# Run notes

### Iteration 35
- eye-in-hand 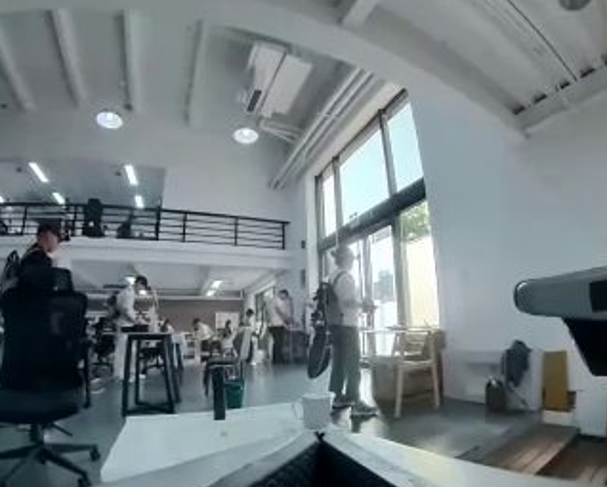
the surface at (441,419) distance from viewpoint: 1.98 meters.
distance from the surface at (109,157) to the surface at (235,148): 3.34 meters.
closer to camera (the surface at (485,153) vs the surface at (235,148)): The surface at (485,153).

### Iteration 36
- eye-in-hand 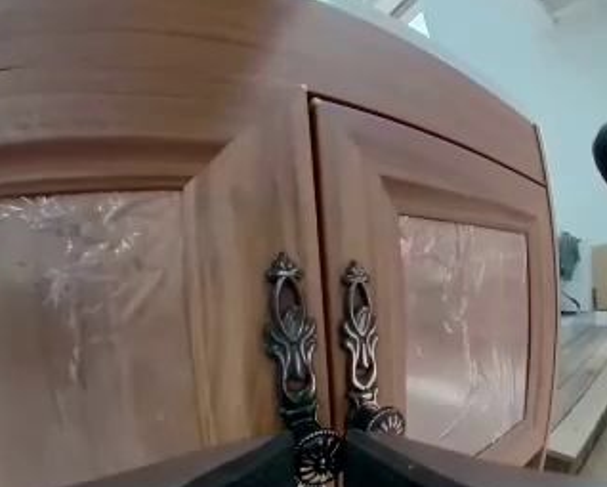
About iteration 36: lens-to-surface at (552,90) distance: 1.99 meters.
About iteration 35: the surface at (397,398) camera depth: 2.23 meters.
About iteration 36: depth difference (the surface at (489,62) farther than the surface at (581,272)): 0.88 meters.
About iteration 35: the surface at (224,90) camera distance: 6.65 meters.
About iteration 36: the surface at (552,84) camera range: 1.98 meters.
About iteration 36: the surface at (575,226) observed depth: 1.84 meters.
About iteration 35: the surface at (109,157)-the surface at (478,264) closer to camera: The surface at (478,264).
